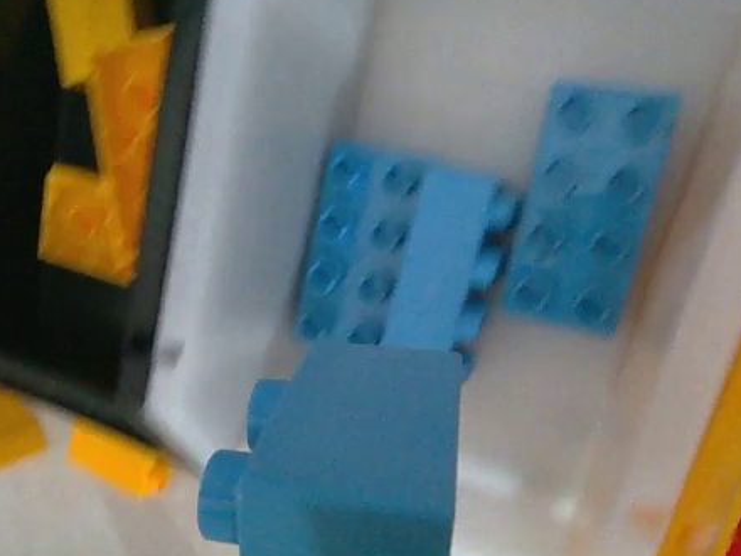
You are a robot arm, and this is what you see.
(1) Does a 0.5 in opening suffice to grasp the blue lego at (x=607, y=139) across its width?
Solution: No
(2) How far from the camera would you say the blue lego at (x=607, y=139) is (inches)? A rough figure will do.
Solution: Around 7 in
